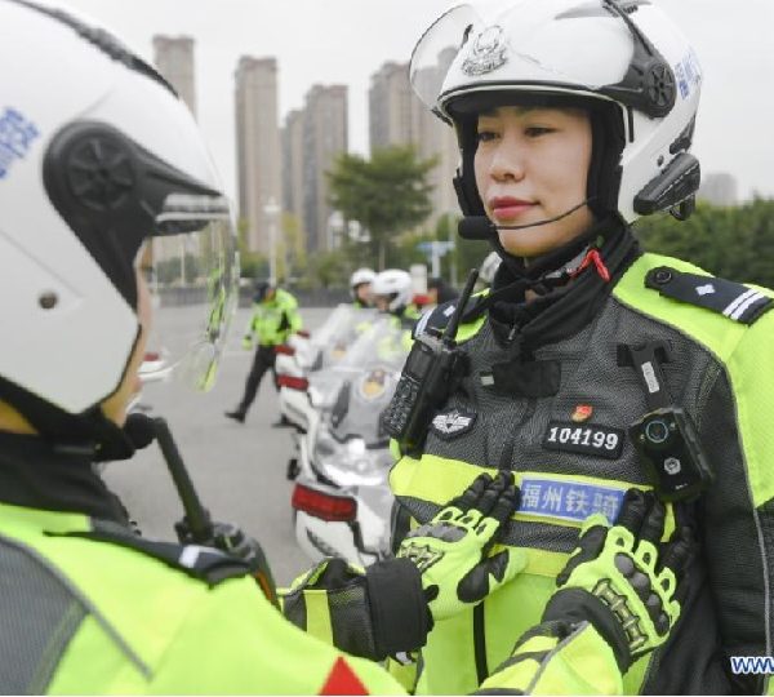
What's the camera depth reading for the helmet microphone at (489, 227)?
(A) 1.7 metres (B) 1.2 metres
(A) 1.7 metres
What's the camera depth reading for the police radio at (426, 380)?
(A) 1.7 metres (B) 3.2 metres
(A) 1.7 metres
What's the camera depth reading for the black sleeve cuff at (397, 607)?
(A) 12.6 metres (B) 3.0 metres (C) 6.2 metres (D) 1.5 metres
(D) 1.5 metres
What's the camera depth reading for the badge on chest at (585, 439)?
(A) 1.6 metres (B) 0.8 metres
(A) 1.6 metres
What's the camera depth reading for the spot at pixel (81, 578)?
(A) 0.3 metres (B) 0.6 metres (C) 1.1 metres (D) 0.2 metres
(C) 1.1 metres
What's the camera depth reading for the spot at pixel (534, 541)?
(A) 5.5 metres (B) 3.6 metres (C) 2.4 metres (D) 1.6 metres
(D) 1.6 metres
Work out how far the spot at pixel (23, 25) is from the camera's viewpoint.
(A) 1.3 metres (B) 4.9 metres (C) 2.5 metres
(A) 1.3 metres
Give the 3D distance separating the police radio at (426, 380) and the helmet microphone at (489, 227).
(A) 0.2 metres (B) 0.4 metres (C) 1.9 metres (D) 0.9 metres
(A) 0.2 metres
